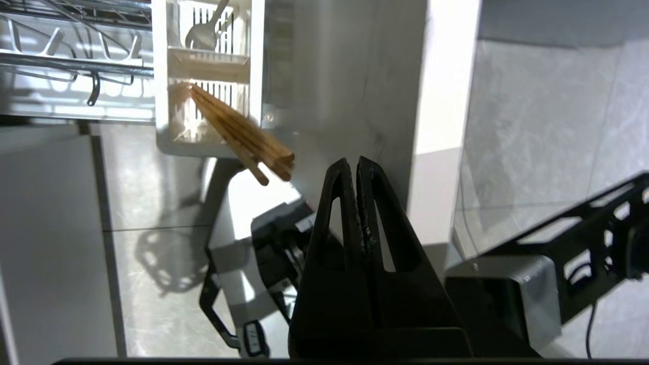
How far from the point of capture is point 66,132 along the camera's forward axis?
62.6cm

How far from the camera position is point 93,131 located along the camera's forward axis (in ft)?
2.432

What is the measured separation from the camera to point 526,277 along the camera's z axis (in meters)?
0.299

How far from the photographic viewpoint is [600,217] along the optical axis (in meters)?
0.330

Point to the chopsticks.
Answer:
(238, 131)

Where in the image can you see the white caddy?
(160, 101)

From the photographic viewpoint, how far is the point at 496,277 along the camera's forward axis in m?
0.305

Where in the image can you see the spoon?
(205, 32)

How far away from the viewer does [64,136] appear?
2.003 feet
